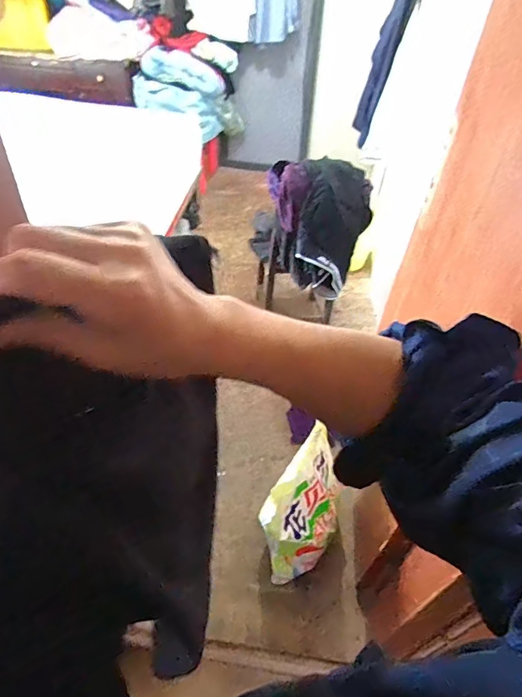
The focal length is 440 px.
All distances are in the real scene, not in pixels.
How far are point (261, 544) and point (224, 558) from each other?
0.343ft

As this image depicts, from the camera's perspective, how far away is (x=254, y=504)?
50.22 inches

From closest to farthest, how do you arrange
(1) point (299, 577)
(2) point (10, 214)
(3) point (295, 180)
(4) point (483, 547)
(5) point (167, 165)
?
(4) point (483, 547) < (2) point (10, 214) < (1) point (299, 577) < (3) point (295, 180) < (5) point (167, 165)

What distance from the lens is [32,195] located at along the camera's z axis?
6.961 feet

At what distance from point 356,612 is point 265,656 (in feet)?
0.808

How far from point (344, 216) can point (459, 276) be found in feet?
2.101

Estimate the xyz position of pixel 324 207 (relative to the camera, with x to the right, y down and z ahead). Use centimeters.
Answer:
(18.8, -41.5, 129.0)

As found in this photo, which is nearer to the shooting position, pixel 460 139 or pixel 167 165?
pixel 460 139

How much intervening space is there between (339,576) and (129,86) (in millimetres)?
2639

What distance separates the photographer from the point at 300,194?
1268 mm

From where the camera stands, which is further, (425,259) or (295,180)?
(295,180)

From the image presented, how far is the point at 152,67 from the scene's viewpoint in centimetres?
237.0

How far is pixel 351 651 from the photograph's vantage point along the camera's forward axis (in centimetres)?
105.2

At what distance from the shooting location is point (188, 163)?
92.90 inches

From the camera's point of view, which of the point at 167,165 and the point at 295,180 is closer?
the point at 295,180

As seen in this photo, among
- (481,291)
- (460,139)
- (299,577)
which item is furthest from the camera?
(299,577)

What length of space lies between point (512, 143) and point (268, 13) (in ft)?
7.668

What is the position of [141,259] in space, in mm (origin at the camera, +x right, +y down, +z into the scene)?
(-53, -39, 195)

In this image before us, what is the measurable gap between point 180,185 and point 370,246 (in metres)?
1.077

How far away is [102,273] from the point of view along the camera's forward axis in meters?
0.183

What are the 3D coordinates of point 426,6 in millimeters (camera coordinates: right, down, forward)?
(705, -1456, 1866)

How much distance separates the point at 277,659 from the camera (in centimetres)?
105.6

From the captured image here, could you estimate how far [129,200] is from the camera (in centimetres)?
235.4
